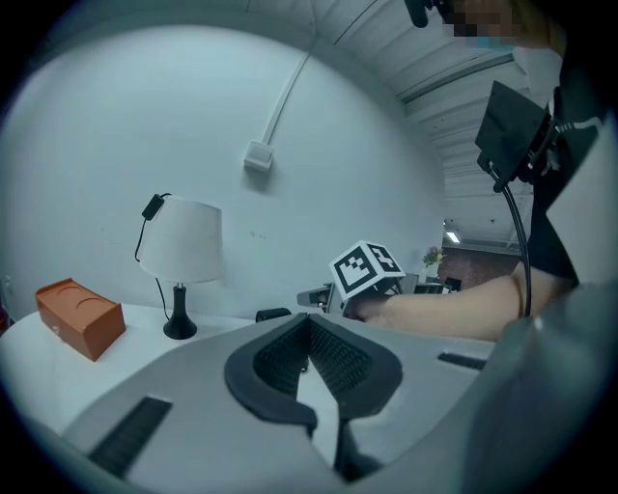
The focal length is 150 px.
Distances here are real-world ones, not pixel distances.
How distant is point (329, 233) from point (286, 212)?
21.2cm

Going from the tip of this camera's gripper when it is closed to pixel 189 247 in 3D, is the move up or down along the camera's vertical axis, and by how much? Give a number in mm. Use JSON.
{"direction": "up", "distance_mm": 51}

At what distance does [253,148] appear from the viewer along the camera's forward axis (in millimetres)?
412

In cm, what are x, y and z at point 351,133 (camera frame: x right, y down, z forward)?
(22.4, -59.5, 63.8)

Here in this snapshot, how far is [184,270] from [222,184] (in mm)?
316

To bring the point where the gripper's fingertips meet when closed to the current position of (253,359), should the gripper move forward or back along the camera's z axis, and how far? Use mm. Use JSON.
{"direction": "back", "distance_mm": 57}

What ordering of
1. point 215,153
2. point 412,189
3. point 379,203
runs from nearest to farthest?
1. point 215,153
2. point 379,203
3. point 412,189

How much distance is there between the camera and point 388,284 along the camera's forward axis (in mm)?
203

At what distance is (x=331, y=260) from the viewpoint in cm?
64.7

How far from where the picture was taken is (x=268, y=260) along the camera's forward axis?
1.714ft

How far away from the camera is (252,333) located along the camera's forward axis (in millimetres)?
77

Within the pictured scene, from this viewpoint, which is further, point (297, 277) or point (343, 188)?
point (343, 188)

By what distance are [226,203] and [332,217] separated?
0.424 metres

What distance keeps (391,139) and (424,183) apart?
55.6 centimetres

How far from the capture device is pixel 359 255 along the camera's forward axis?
0.643 feet

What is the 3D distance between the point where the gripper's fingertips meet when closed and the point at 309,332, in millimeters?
17

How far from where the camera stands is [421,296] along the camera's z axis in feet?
0.505

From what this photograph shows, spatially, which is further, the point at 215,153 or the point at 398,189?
the point at 398,189

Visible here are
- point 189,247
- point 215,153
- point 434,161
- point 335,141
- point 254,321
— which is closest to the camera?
point 189,247

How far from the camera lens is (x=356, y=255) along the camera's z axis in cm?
19.9

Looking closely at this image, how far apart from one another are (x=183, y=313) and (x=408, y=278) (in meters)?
1.153

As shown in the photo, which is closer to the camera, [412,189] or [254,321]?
[254,321]

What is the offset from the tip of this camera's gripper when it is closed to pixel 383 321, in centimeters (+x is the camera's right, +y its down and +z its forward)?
(9.0, 4.6, 5.7)

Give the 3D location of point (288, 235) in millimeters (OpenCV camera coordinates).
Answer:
(-80, -40, 546)

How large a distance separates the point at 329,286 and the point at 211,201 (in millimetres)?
452

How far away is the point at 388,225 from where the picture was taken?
0.819 m

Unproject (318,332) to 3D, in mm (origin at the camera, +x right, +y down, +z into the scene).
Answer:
(6, 59, 91)
